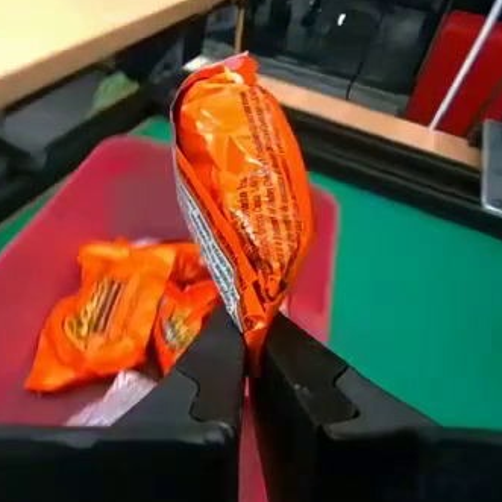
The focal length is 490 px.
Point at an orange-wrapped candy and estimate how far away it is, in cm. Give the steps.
Location: (244, 185)
Endpoints: (194, 72), (288, 290)
Span in the image = √((288 − 194)² + (290 − 72)²) = 237 px
Physical span ≈ 4.7 cm
Distance from the camera = focal length × physical span / span in the image = 490 × 4.7 / 237 = 9.7 cm
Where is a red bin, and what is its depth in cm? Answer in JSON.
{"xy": [2, 337], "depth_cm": 19.5}
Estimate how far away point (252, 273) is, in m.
0.087
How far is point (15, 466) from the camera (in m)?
0.036
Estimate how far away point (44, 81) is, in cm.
44.9
